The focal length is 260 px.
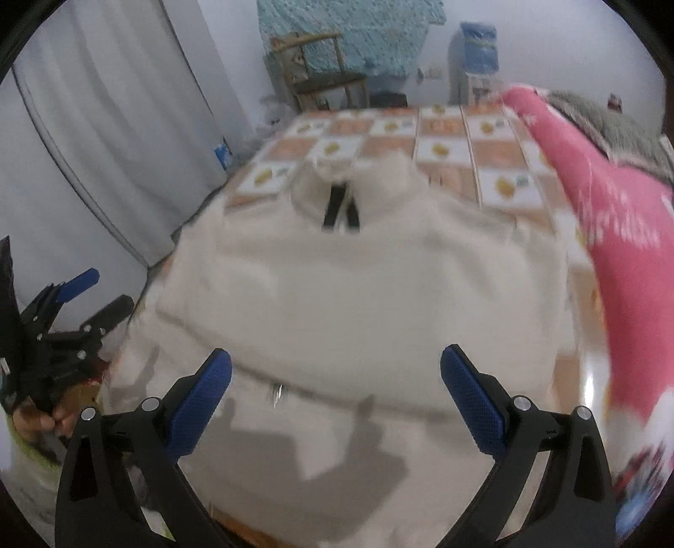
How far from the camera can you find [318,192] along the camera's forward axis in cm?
29.3

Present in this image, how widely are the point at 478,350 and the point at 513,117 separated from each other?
0.511 meters

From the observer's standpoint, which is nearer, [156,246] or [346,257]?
[346,257]

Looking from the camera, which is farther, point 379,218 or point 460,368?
point 379,218

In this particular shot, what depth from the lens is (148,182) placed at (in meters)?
1.043

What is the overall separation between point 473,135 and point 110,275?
57.35 inches

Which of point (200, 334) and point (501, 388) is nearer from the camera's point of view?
point (501, 388)

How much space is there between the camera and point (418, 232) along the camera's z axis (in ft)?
0.803

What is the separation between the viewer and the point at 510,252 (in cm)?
20.7

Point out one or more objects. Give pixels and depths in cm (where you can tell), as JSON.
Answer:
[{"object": "pink blanket", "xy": [622, 218]}, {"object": "orange-and-white checked sheet", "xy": [441, 143], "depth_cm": 38.1}]

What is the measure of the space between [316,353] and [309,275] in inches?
3.10

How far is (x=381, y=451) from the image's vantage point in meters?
0.158

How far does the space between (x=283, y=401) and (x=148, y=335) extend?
19.6 centimetres

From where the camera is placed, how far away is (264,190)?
0.401 metres

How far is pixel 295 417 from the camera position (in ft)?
0.597

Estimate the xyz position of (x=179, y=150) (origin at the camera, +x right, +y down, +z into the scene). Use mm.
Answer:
(-882, -726, 1164)

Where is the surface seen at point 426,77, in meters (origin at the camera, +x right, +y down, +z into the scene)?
(0.667, -1.437, 1.367)

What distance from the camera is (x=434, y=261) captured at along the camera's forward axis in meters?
0.220
